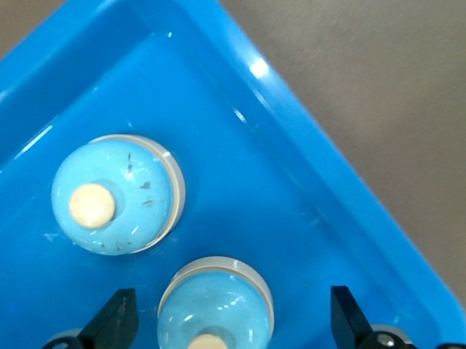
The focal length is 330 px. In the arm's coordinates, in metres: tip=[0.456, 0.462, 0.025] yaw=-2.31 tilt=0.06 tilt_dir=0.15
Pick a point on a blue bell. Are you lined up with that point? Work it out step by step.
Blue bell: pixel (215, 322)
Going straight down, the gripper lands at: (233, 293)
Gap right in the image ≈ -0.008 m
Gap up in the image ≈ -0.010 m
Image right, in the arm's axes = (cos(yaw), sin(yaw)) = (cos(-2.31), sin(-2.31)) = (-0.674, -0.739)
Image up, in the arm's axes = (-sin(yaw), cos(yaw)) = (0.739, -0.674)
Move = gap right · image right + gap up · image up = -0.008 · (-0.674, -0.739) + (-0.010) · (0.739, -0.674) = (-0.002, 0.013) m
Target = tip + move = (0.456, 0.462) + (-0.002, 0.013) = (0.454, 0.475) m
Length of the move = √((-0.002)² + 0.013²) = 0.013 m
Lined up (within 0.02 m)? 0.013 < 0.02, so yes
